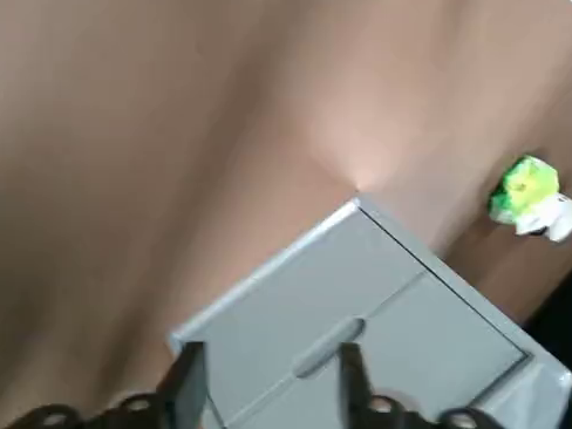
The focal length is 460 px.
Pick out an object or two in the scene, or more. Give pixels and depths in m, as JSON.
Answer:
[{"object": "drawer", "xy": [286, 328], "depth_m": 0.564}]

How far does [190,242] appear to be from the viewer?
56.7cm

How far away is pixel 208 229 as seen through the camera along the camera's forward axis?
569 millimetres

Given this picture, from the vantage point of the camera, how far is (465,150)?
75.5 cm

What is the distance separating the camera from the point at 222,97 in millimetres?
473

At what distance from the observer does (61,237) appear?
1.555 feet

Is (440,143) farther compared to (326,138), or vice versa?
(440,143)

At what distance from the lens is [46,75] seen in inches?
14.96

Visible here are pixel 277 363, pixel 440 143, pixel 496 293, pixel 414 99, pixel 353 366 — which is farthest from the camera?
pixel 496 293

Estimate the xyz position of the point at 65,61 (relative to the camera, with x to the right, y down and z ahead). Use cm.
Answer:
(-18.3, -12.7, 38.1)

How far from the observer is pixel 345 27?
0.497 meters

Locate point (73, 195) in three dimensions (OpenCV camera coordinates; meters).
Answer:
(-0.210, -0.019, 0.454)

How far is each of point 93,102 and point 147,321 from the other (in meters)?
0.316

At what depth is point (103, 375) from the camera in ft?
2.066

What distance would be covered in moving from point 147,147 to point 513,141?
663 millimetres

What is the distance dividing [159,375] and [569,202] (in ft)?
2.904

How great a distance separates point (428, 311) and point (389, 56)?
31.0cm

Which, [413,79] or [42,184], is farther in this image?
[413,79]
